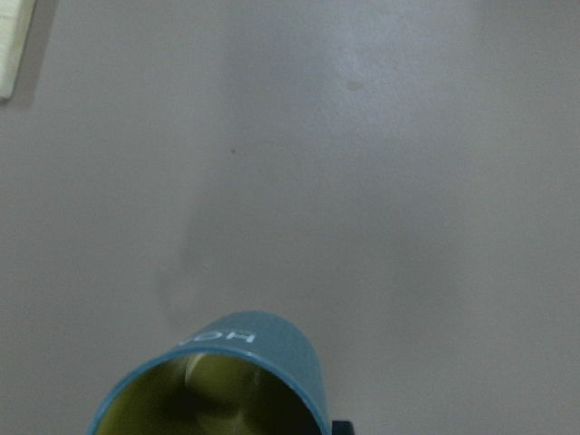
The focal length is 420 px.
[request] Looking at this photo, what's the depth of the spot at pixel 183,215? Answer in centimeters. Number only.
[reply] 33.8
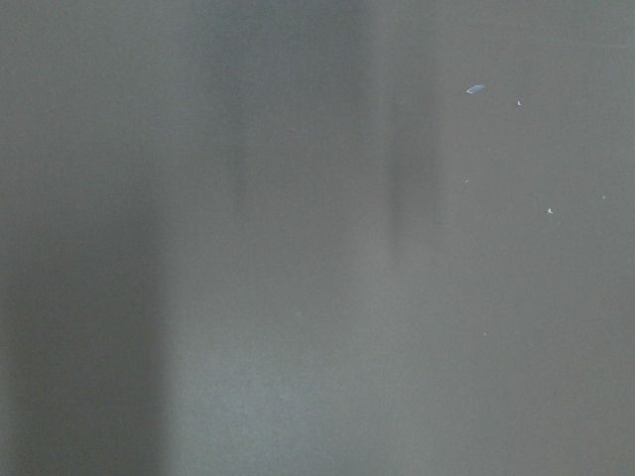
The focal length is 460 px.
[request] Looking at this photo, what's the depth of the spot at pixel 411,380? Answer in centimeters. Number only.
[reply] 31.5
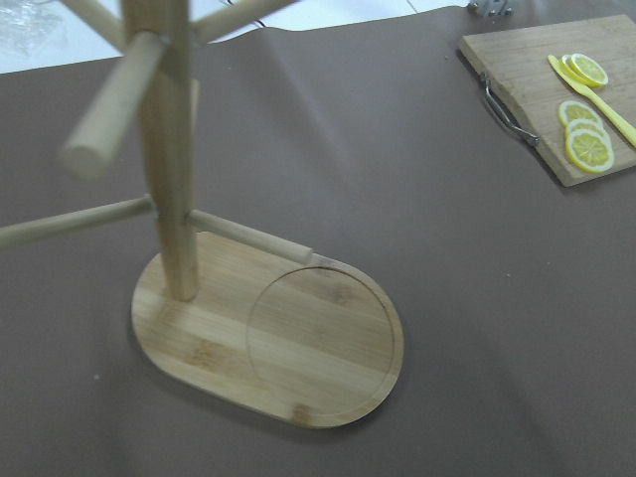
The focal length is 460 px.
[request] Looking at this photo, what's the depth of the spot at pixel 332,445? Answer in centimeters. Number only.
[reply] 33.7
